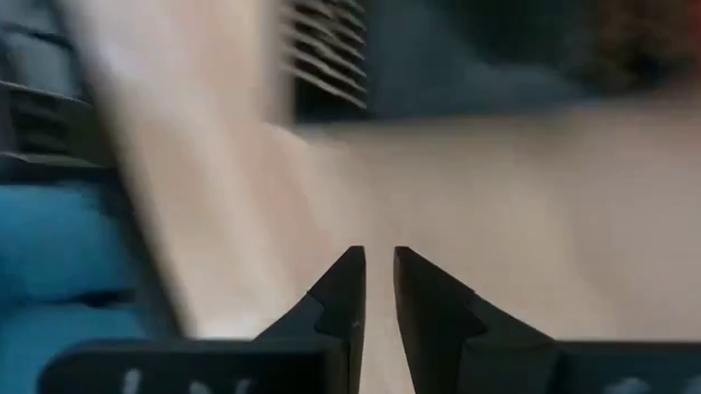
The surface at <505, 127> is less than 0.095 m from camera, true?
No.

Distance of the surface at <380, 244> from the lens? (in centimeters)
Approximately 15.7 cm.

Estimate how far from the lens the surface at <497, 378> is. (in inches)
Approximately 1.9 in.

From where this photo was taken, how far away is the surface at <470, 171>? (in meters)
Close to 0.147 m.

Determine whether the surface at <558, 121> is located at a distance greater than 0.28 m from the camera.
No.

